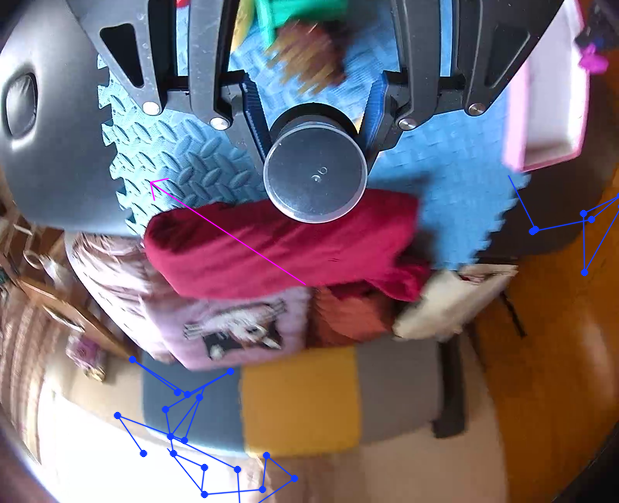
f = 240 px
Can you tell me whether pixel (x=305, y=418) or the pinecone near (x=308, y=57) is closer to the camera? the pinecone near (x=308, y=57)
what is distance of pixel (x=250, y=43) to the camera 143 millimeters
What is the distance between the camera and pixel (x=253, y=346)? 566 millimeters
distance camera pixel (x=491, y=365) 885 millimeters
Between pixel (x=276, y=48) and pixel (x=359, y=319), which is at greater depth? pixel (x=359, y=319)
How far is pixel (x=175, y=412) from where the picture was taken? 500 millimeters
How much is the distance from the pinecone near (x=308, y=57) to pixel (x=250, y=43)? 70 millimeters
